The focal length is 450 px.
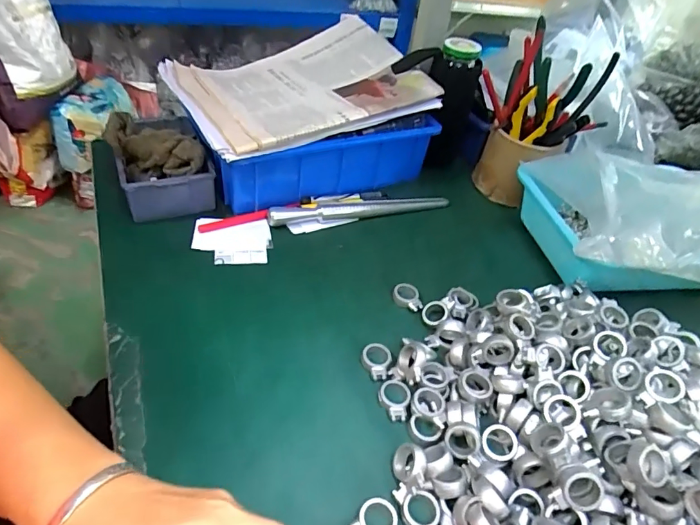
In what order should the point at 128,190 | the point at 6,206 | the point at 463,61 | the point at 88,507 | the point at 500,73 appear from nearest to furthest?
the point at 88,507 → the point at 128,190 → the point at 463,61 → the point at 500,73 → the point at 6,206

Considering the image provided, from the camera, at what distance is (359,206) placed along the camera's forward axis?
548 millimetres

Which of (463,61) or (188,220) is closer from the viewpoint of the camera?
(188,220)

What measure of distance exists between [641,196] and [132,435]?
45.8cm

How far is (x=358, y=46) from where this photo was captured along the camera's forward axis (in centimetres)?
61.1

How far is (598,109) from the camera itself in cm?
61.1

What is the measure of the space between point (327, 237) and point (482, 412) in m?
0.254

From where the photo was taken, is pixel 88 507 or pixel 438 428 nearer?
pixel 88 507

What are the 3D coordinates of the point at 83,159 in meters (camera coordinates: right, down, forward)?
(-0.991, -0.384, 1.666)

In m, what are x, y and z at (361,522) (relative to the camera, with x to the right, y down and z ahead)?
(0.008, 0.172, 0.297)

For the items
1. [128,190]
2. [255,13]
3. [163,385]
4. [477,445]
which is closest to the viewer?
[477,445]

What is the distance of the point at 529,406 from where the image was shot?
343 millimetres

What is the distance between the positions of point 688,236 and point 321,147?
1.294 ft

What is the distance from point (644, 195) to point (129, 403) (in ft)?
1.517

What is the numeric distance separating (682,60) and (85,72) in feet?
7.691

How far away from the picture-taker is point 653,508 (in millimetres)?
285

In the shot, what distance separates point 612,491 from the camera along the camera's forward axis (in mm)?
303

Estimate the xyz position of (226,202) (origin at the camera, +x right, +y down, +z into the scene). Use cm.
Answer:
(-14.7, -7.1, 53.3)

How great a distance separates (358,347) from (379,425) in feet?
0.244

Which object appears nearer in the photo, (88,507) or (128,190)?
(88,507)

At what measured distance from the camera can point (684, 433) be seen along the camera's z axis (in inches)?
12.03

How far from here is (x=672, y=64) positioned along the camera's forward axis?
754mm

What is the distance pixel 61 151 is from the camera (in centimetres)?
169.6
